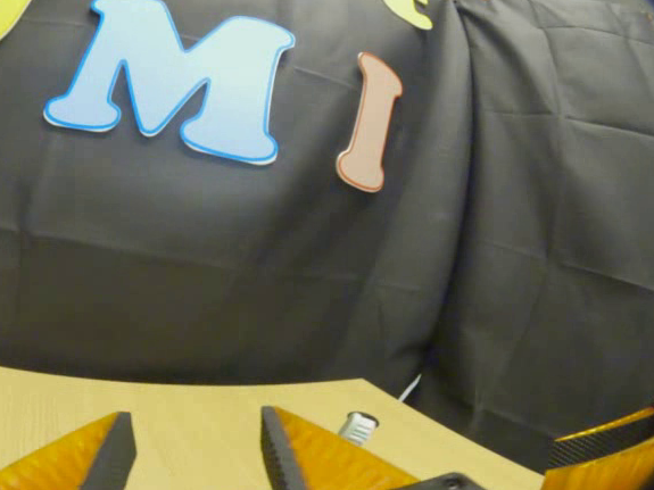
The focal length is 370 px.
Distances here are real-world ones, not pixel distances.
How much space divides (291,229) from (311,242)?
2.47 inches

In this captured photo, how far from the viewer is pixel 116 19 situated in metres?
0.478

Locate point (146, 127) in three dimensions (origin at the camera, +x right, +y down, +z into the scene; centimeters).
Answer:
(-30.5, -24.3, 55.5)

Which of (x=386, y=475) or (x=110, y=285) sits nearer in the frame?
(x=386, y=475)

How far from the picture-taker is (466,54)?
1120 mm

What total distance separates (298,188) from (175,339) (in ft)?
1.433

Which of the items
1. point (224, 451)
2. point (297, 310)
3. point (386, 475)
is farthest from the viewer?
point (297, 310)

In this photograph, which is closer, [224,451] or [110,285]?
[224,451]

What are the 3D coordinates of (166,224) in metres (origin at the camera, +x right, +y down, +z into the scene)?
(-0.285, -0.044, 0.606)

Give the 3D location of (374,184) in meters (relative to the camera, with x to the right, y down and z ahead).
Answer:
(0.123, -0.164, 0.883)

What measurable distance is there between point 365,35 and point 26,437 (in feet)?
3.844

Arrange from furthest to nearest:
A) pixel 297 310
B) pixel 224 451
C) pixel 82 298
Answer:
pixel 297 310 > pixel 82 298 > pixel 224 451

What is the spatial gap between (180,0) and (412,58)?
0.715 meters

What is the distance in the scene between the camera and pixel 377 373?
0.910 m

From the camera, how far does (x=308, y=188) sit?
2.560ft

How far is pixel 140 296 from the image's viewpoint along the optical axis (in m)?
0.595

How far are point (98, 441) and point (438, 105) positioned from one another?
1218 millimetres

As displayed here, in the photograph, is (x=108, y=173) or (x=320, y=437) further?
(x=108, y=173)

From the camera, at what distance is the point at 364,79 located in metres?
0.836

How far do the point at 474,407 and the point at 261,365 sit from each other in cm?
67.6

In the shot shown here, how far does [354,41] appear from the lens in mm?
828

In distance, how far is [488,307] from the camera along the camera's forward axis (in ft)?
3.200

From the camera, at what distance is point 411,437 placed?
0.566m
